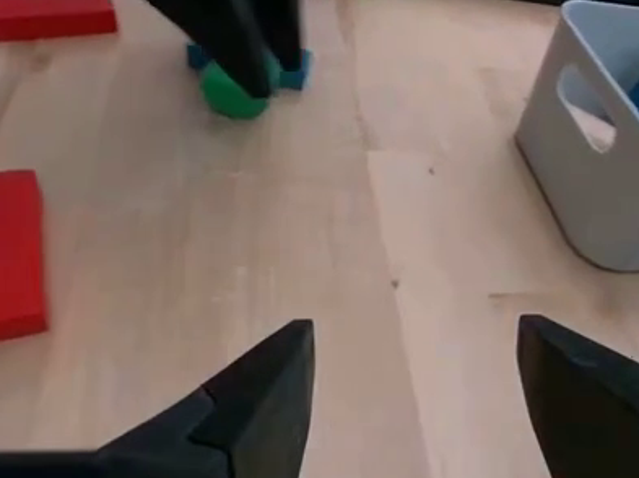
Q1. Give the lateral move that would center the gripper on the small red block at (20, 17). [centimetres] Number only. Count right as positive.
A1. -20.1

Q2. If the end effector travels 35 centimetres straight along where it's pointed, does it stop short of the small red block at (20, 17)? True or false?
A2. False

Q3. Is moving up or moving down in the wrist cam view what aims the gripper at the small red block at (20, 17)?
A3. up

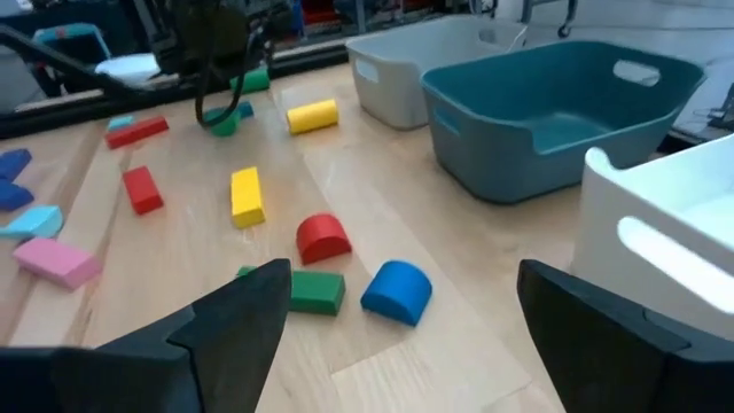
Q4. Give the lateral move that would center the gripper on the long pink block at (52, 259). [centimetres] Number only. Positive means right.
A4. -25.5

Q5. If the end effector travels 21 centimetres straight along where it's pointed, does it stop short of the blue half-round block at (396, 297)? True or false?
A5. False

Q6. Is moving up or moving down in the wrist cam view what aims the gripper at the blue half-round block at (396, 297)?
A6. down

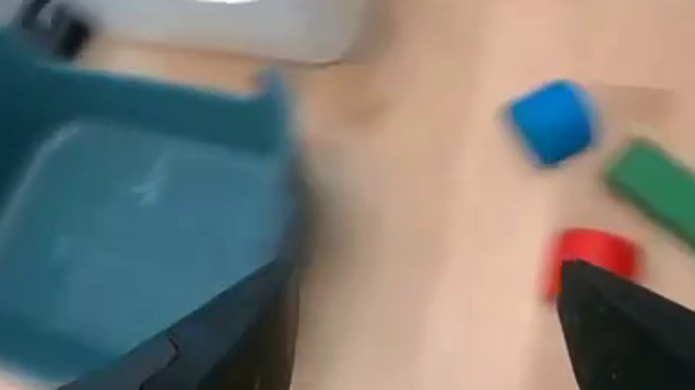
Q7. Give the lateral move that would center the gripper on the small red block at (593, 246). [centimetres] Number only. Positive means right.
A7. +8.0

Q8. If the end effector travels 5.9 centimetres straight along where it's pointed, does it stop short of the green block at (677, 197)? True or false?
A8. True

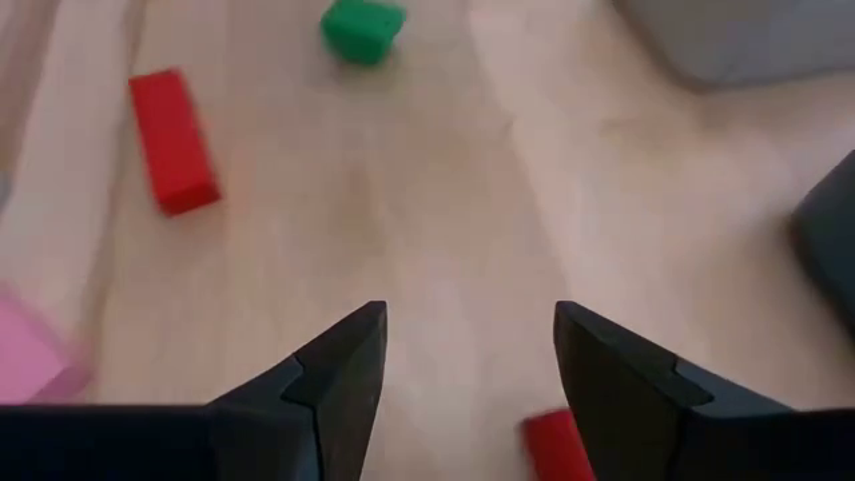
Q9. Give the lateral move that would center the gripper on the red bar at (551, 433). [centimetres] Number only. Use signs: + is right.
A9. +3.0

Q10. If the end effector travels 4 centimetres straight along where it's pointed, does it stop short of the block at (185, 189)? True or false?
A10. True

